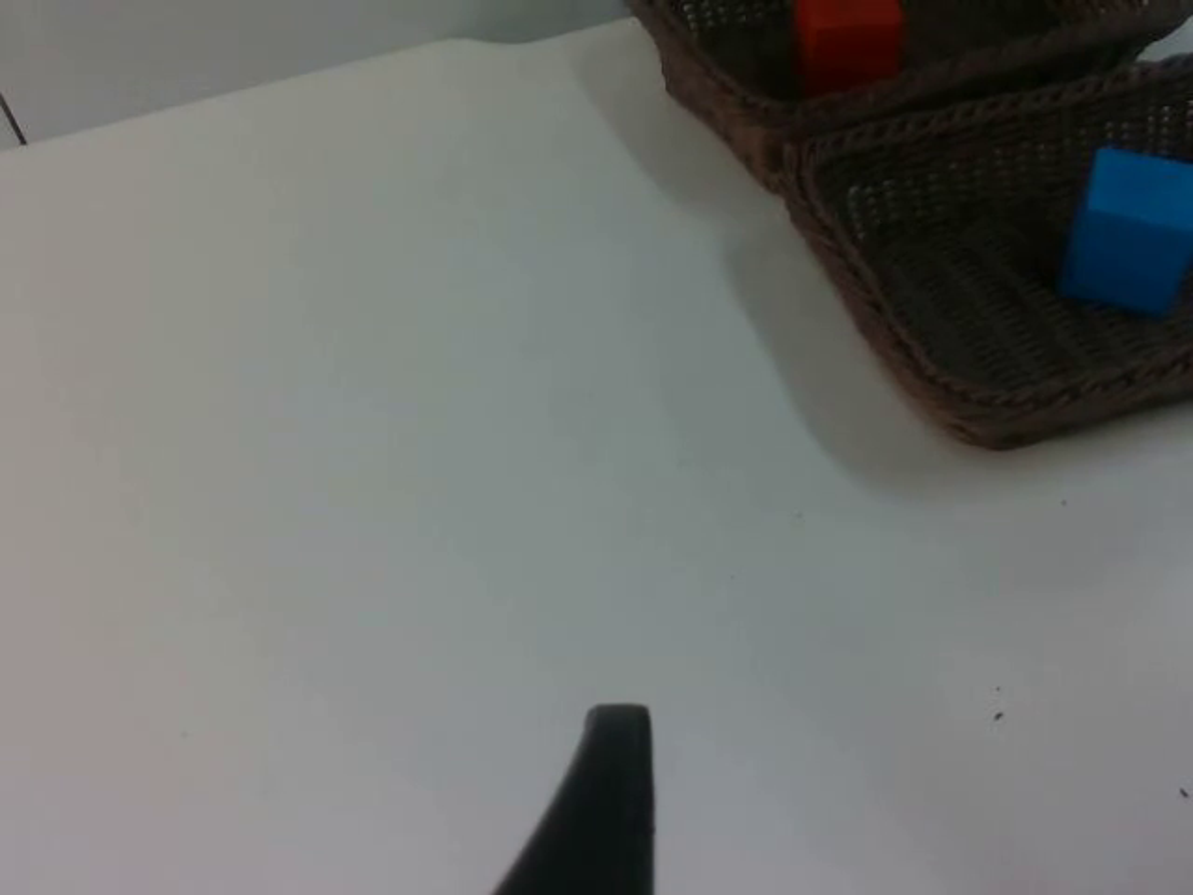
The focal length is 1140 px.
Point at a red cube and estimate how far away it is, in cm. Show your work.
Position in the image: (849, 38)
Opposite edges: (796, 48), (901, 48)
Size in pixels = 901 - 796 = 105 px
Real size ≈ 5.5 cm
Distance from the camera = focal length × real size / size in pixels = 1140 × 5.5 / 105 = 59.7 cm
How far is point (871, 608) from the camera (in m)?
0.46
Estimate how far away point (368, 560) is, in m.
0.49
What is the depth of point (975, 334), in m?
0.53
